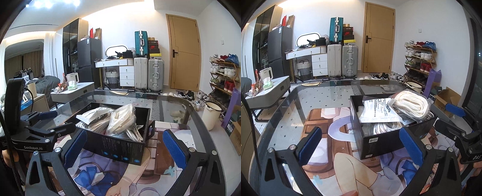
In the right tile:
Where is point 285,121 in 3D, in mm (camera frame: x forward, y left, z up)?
(211, 235, -64)

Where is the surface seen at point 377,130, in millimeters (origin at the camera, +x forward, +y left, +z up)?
(136, -25, -46)

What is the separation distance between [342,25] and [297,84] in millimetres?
1595

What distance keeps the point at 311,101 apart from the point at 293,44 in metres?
2.417

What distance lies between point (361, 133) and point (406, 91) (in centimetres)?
15.5

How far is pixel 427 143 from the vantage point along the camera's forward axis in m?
0.171

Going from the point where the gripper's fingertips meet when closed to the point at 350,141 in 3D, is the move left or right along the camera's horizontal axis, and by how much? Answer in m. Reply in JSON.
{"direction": "left", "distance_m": 0.022}

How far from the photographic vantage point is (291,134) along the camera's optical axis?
6.95 inches

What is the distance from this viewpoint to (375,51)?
2.272m

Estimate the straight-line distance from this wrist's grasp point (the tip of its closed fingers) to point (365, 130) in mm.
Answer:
27

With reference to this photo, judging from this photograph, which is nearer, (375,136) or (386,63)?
(375,136)

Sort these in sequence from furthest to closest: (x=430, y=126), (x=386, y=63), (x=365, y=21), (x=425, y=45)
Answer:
(x=386, y=63) > (x=365, y=21) > (x=425, y=45) > (x=430, y=126)

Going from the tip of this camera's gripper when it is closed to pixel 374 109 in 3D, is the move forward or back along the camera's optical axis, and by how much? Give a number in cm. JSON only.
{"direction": "forward", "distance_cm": 3.9}

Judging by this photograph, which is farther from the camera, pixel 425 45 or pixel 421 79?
pixel 421 79

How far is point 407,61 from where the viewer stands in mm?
1625

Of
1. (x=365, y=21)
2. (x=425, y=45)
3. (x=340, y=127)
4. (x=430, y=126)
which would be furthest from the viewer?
(x=365, y=21)

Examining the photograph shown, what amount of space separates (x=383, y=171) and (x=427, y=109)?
0.142m

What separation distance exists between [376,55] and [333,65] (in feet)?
4.146

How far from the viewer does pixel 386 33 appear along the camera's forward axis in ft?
6.697

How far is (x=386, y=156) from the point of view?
15.4cm

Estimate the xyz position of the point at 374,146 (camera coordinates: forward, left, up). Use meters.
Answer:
(0.128, -0.020, -0.070)

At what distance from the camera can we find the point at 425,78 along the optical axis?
1388 mm

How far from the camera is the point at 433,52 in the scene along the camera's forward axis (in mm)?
1041

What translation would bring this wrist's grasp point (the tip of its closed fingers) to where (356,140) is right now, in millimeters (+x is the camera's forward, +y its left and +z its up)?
(39, 9, -44)

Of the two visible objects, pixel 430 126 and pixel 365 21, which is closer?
pixel 430 126

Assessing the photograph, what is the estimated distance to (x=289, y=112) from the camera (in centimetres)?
25.0

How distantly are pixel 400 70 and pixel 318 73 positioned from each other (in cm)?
205.7
